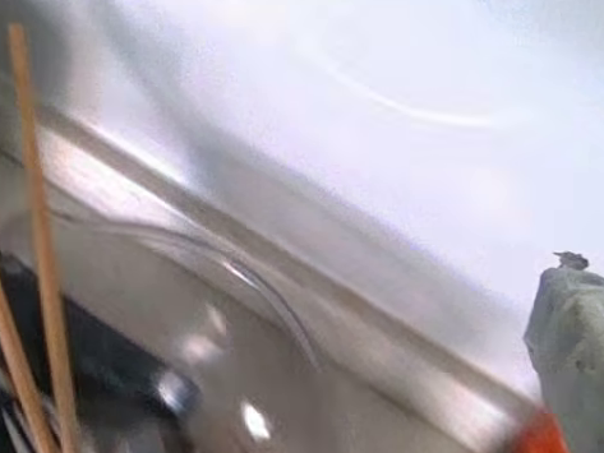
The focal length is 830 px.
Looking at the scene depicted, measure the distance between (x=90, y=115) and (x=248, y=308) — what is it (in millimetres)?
146

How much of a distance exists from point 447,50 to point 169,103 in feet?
0.503

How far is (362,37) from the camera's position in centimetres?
38.3

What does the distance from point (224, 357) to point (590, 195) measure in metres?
0.192

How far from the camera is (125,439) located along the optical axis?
0.390 meters

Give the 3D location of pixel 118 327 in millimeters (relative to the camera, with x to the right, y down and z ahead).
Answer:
(-99, 54, 435)

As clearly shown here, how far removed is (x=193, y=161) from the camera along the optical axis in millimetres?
465

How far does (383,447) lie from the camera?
0.436 meters

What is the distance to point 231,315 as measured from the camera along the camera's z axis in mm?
460

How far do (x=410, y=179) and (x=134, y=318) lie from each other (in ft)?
0.525

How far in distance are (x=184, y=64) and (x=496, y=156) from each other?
6.29 inches

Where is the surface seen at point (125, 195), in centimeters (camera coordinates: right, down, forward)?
(-10.3, -1.8, 47.7)

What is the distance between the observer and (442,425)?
45.3cm

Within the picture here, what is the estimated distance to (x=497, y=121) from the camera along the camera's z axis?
0.378 meters

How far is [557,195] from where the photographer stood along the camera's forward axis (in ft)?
1.267

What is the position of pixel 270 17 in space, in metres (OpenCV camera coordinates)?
(-0.017, -0.096, 0.397)

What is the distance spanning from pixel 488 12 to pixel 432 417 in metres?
0.212

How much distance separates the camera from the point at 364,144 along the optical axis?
0.411 metres
